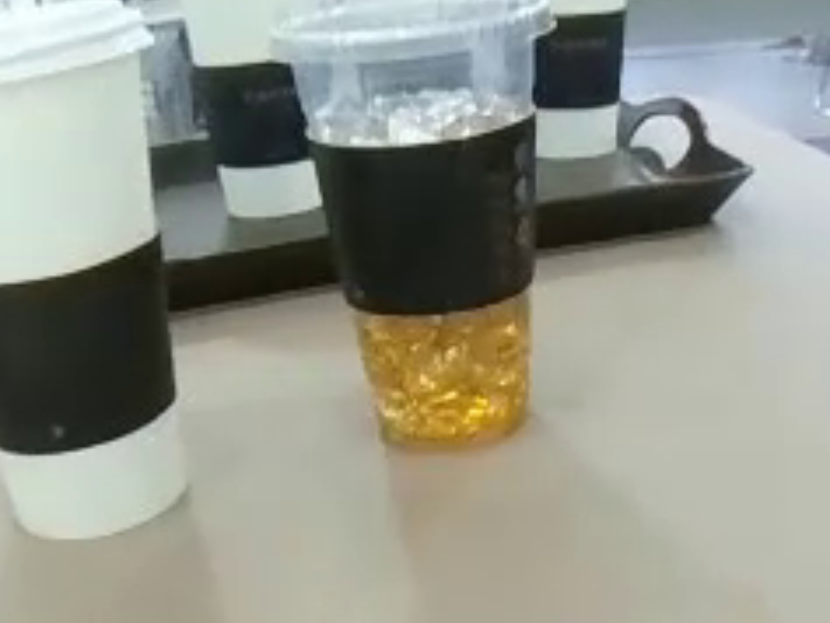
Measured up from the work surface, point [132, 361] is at 2 in.
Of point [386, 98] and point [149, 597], point [149, 597] is lower.
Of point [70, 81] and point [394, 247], point [70, 81] is higher.
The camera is 8 in above the work surface.
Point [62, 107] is 6 in above the work surface.
